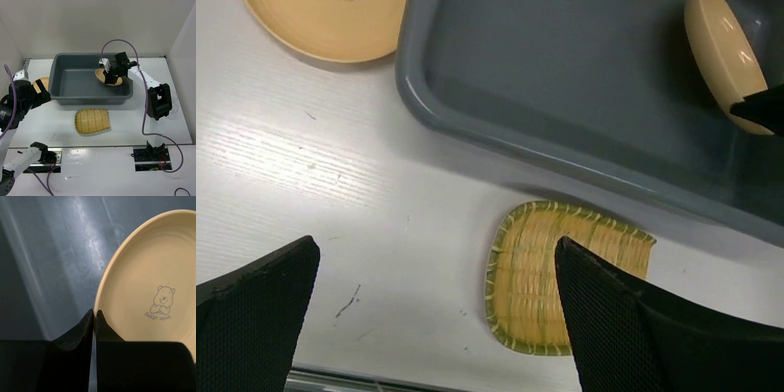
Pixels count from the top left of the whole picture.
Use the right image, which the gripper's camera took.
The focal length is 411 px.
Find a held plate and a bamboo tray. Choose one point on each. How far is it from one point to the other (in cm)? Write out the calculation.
Held plate: pixel (721, 51), depth ≈ 46.1 cm
Bamboo tray: pixel (524, 277), depth ≈ 46.7 cm
Gap across the image ≈ 34.2 cm
Depth gap = 46.7 − 46.1 = 0.6 cm
Total distance = √(gap across the image² + depth gap²) = √(34.2² + 0.6²) = 34.2 cm
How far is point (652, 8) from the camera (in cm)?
52.3
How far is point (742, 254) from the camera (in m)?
0.562
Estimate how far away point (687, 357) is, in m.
0.064
